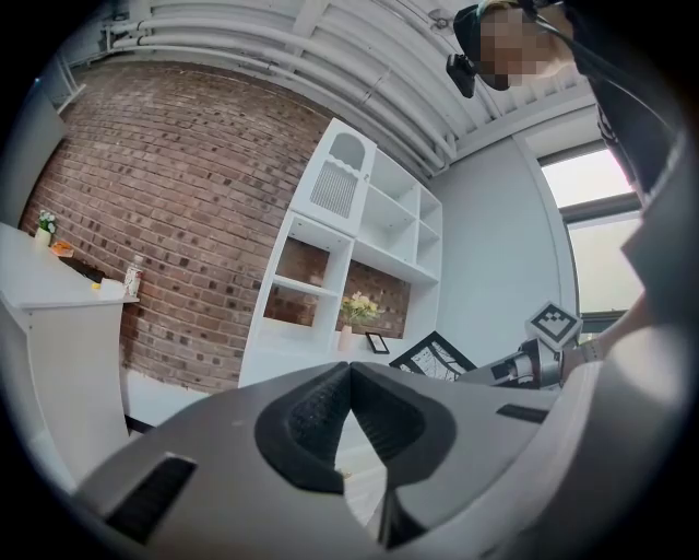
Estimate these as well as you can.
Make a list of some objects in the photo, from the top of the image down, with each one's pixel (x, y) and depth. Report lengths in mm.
- white shelf cabinet: [352, 200], 686 mm
- potted white flower: [357, 308], 815 mm
- pink flower vase: [345, 336], 770 mm
- small black photo frame: [378, 346], 902 mm
- white counter: [282, 353], 498 mm
- black picture frame: [450, 364], 221 mm

